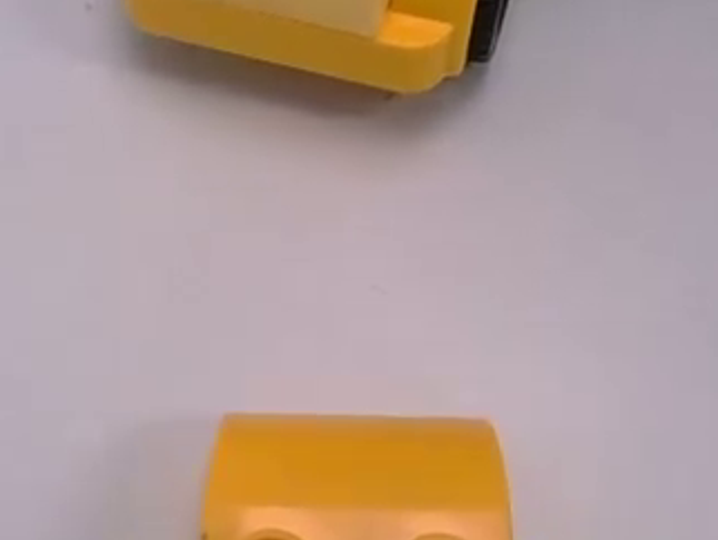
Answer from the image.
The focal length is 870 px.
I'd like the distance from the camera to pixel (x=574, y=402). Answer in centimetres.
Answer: 11.7 cm.
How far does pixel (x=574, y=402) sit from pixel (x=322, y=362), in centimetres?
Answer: 3.4 cm.
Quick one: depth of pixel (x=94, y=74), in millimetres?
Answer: 144 mm.
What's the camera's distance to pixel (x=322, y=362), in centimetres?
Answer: 11.9 cm.
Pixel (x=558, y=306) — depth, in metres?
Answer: 0.124 m.
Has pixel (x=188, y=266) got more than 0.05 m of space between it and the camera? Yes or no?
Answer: Yes.
